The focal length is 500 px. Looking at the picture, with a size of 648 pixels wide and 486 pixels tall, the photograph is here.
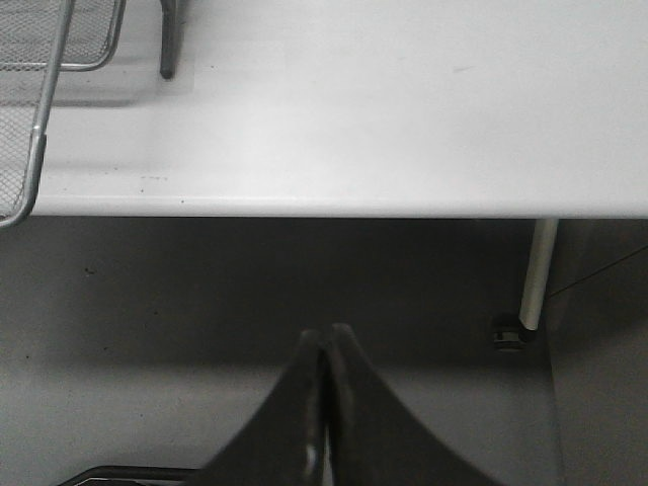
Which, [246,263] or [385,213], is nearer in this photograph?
[385,213]

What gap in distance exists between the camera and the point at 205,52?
42.2 cm

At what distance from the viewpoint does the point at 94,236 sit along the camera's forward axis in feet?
3.962

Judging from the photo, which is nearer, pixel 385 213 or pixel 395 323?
pixel 385 213

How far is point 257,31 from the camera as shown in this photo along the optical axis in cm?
42.9

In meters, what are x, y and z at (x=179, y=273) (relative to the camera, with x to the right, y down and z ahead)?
(-0.331, 0.100, 1.175)

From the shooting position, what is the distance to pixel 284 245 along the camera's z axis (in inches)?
46.64

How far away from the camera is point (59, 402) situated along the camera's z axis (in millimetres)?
1087

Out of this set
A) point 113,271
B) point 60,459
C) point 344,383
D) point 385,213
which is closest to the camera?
point 344,383

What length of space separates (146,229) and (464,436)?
854 millimetres

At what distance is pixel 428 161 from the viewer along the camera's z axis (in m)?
0.388

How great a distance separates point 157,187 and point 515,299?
96.4cm

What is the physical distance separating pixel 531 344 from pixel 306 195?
2.986 ft

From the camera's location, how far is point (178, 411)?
107.8cm

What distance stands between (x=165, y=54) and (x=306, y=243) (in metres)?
0.798

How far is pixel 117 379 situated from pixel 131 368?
0.114 ft

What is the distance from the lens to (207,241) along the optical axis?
46.98 inches

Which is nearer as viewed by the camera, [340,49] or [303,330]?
[340,49]

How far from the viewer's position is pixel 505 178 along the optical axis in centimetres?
38.2

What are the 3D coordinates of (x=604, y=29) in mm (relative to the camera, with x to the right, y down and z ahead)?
(243, -172, 430)

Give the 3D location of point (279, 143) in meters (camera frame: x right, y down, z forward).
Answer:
(-0.032, -0.070, 0.394)

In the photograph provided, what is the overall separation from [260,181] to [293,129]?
0.170 feet

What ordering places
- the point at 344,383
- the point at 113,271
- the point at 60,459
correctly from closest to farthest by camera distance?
the point at 344,383
the point at 60,459
the point at 113,271
